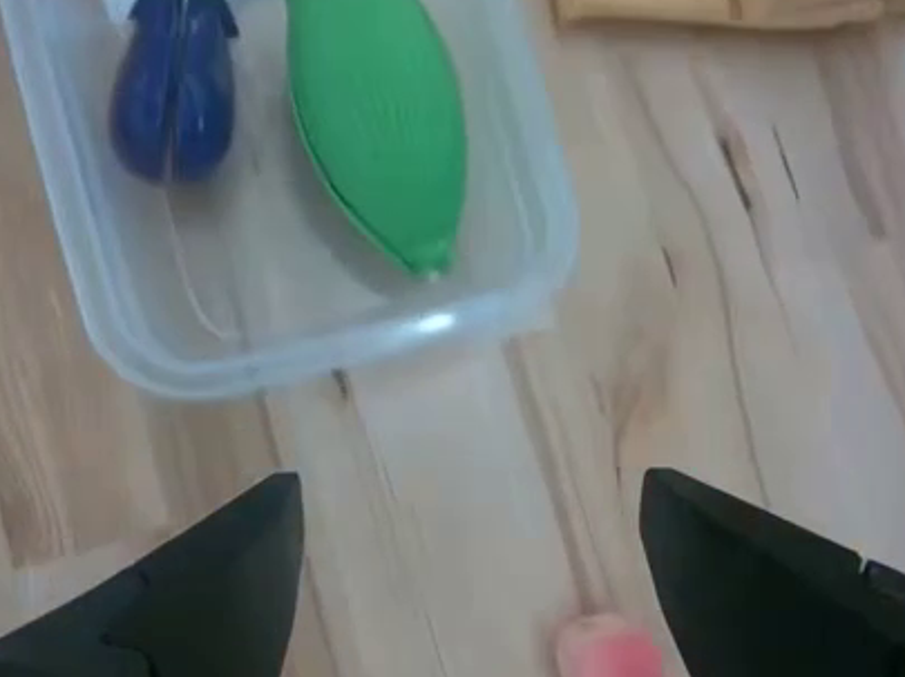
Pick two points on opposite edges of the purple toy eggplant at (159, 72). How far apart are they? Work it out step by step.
Physical size ≈ 3.0 cm
Edge pixels: (119, 71), (233, 76)
Size in the image = sqrt((233 - 119)^2 + (76 - 71)^2) = 114 px
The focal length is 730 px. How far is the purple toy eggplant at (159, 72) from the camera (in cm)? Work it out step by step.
Distance = focal length * physical size / size in the image = 730 * 3.0 / 114 = 19.2 cm
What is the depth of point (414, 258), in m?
0.203
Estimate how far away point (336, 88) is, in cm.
19.1
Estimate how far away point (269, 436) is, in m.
0.216
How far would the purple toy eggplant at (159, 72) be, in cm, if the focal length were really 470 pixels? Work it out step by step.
Distance = focal length * physical size / size in the image = 470 * 3.0 / 114 = 12.4 cm
